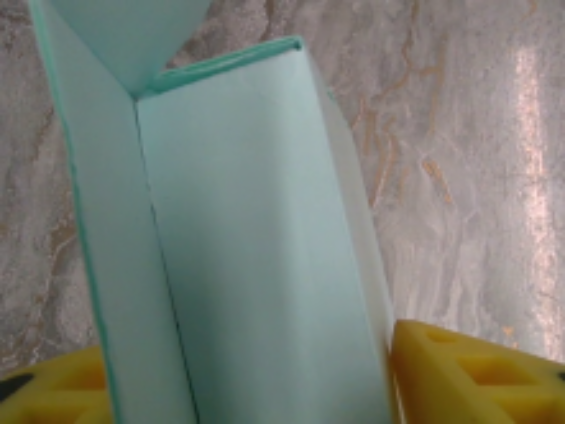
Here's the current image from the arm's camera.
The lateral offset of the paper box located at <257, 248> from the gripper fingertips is 0.7 cm to the left.
